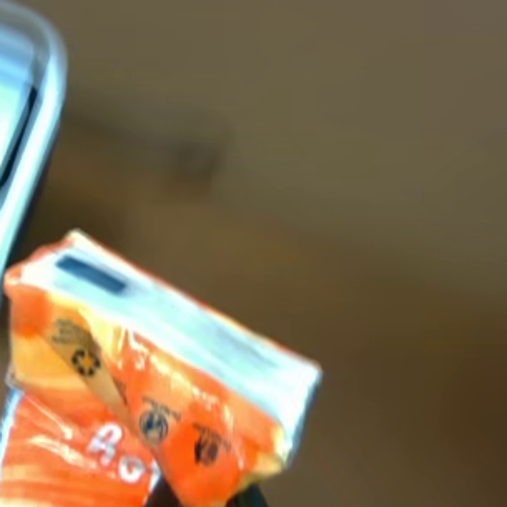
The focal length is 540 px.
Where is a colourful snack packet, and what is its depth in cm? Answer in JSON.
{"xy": [208, 389], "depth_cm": 7.6}
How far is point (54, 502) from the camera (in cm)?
9.5
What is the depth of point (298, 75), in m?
0.30
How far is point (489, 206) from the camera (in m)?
0.36
